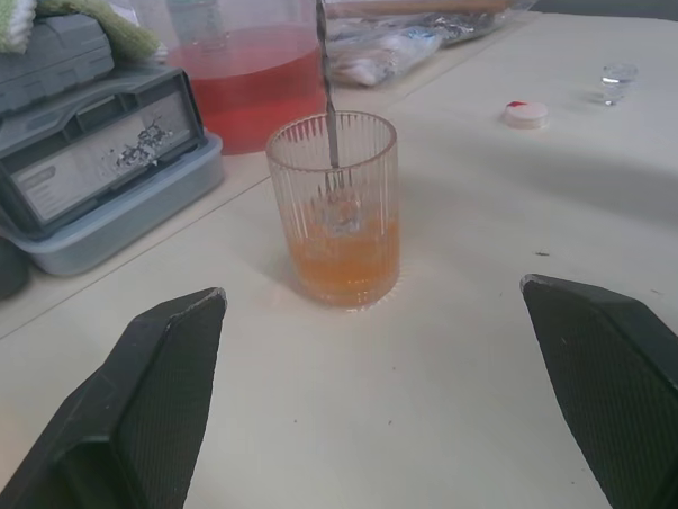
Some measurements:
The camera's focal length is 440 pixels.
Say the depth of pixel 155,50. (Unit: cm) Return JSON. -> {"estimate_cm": 36.3}
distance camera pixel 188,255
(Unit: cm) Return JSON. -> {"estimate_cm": 32.4}
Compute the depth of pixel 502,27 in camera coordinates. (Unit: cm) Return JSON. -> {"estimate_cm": 61.6}
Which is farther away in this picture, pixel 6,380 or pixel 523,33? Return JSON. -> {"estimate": "pixel 523,33"}
